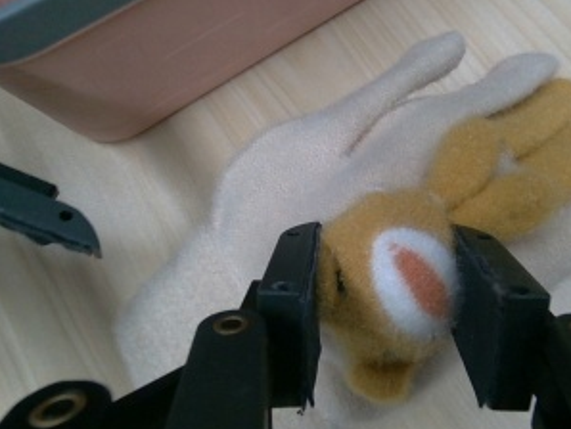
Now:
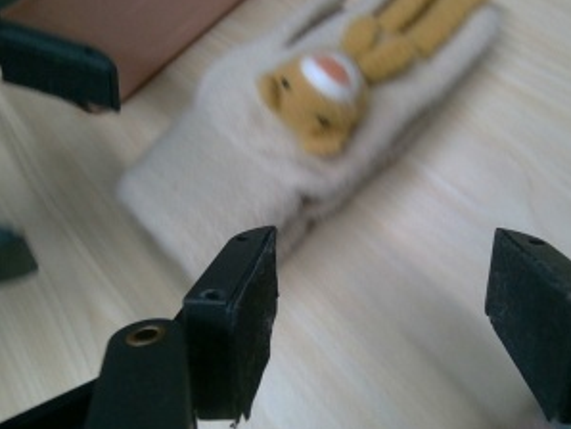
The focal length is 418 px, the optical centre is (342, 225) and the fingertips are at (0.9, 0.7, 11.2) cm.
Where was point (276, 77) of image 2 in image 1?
[328, 258]
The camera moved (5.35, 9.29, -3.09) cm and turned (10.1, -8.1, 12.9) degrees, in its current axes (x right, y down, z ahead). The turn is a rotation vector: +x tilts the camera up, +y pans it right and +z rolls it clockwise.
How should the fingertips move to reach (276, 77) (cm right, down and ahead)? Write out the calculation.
In image 1: (328, 258)
Lens distortion: small
With the camera's turn undone = (328, 258) rotated by (-10.1, 8.1, -12.9) degrees = (404, 330)
Parallax in y = 330 - 77 = 253 px
Pixels from centre = 330 - 225 = 105 px
Depth = (focal length * move down - pixels from centre * move ahead) / parallax = (418 * 9.29 - 105 * (-3.09)) / 253 = (3883.22 - (-324.45)) / 253 = 4207.67 / 253 = 16.6 cm
Right of the camera = (x - centre x) * depth / focal length = (276 - 342) * 16.6 / 418 = -2.6 cm
Down from the camera = (y - centre y) * depth / focal length = (77 - 225) * 16.6 / 418 = -5.9 cm
Offset = (right, down, depth) - fingertips = (-2.6, -5.9, 16.6) - (0.9, 0.7, 11.2) = (-3.5, -6.6, 5.4) cm
Between the fingers? no
